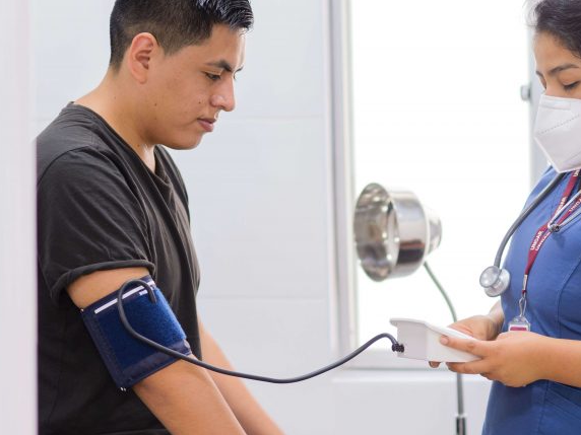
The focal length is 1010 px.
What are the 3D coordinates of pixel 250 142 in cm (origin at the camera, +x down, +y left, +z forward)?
(-18, 10, 247)

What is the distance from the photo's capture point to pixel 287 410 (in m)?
2.47

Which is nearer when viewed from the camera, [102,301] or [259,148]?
[102,301]

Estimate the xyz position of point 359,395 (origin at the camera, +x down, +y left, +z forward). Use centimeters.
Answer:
(44, -17, 245)

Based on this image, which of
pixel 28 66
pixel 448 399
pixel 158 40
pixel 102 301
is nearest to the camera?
pixel 28 66

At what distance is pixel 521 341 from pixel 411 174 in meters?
1.21

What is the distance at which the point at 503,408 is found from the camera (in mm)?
1542

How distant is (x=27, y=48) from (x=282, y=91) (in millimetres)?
1845

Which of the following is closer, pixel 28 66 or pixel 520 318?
pixel 28 66

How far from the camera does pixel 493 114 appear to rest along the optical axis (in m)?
2.51

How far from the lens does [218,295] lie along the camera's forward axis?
8.16 feet

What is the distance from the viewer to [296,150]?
8.04 feet

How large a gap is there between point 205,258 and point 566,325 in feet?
3.97

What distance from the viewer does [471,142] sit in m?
2.53

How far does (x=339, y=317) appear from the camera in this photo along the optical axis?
99.9 inches

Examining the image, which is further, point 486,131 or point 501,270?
point 486,131

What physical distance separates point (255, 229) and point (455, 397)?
634mm

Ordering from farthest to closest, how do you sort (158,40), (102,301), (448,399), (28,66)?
(448,399) > (158,40) > (102,301) > (28,66)

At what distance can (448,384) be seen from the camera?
242cm

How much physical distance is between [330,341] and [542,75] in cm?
108

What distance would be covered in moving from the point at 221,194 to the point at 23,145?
1.87m

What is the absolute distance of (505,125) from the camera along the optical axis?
8.23 ft

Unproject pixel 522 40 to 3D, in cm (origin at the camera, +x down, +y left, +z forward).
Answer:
(-44, -57, 249)
